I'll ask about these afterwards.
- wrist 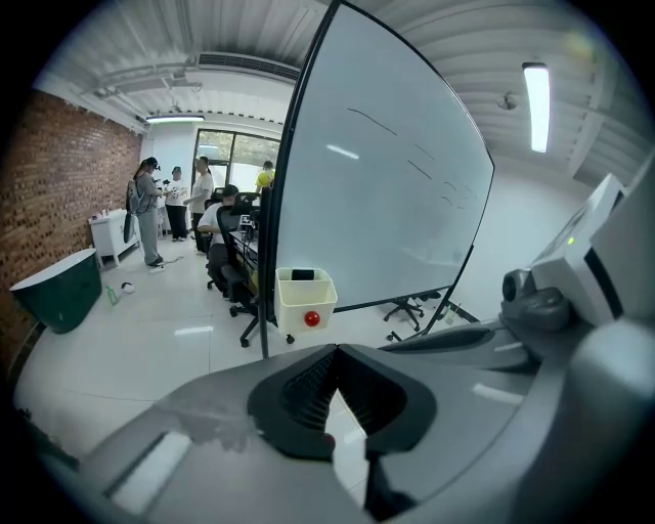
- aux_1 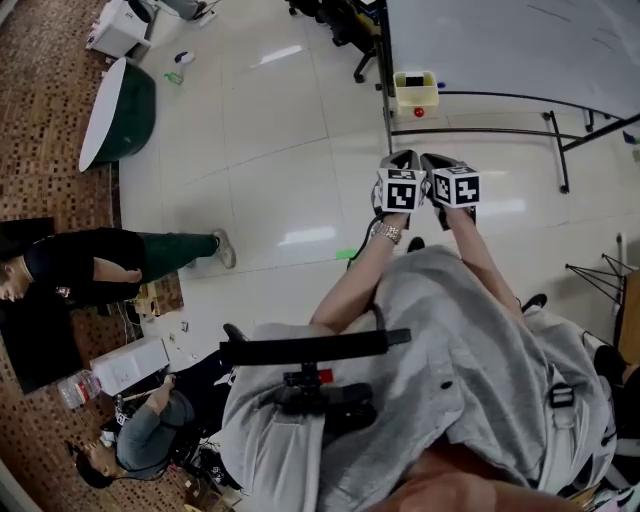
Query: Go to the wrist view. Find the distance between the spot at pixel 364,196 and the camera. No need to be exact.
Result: Approximately 35 cm
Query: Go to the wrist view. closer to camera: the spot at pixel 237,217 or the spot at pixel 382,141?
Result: The spot at pixel 382,141
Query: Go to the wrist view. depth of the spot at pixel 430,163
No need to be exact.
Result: Approximately 38 cm
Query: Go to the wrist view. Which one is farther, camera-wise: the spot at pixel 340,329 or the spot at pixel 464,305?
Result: The spot at pixel 464,305
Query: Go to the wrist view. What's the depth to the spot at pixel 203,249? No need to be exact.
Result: Approximately 226 cm
